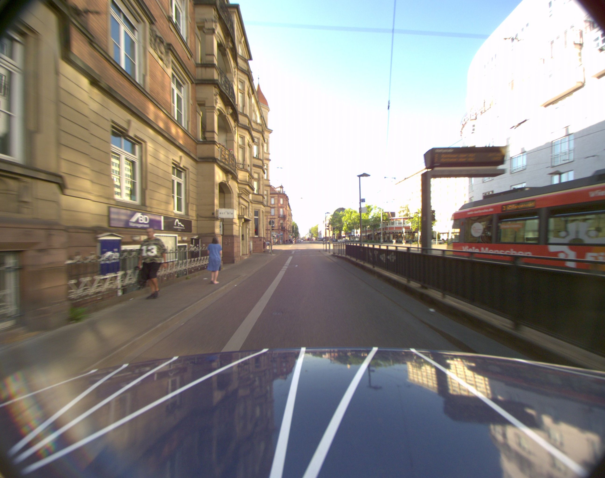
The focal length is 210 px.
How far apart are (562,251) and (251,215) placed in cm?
2068

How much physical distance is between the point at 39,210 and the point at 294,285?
6.10m

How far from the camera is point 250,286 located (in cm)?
793

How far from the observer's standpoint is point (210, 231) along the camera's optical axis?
35.0 ft

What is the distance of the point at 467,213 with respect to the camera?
34.5 feet

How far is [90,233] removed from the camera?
5333 millimetres

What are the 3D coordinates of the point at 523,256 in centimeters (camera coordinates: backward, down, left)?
(-777, 55, -804)

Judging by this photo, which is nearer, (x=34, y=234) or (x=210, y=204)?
(x=34, y=234)

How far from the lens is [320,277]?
900 cm

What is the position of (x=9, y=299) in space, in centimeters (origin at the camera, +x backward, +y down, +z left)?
(-320, 88, 444)

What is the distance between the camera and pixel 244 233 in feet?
55.1

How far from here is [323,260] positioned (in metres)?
15.6

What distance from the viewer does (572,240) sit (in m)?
6.36

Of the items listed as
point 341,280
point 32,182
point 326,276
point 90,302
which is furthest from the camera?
point 326,276

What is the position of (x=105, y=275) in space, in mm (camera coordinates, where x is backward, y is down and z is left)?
(-5546, 888, 5186)

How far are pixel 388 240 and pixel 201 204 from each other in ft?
225

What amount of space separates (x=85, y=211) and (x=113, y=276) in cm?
176

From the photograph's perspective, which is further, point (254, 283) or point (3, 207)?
point (254, 283)

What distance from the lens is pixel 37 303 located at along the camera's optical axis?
3.36 m

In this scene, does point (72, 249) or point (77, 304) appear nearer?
point (77, 304)

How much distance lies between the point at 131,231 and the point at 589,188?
540 inches

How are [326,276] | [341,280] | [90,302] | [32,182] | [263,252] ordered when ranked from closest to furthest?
[32,182]
[90,302]
[341,280]
[326,276]
[263,252]

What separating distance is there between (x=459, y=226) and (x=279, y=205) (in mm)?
61440
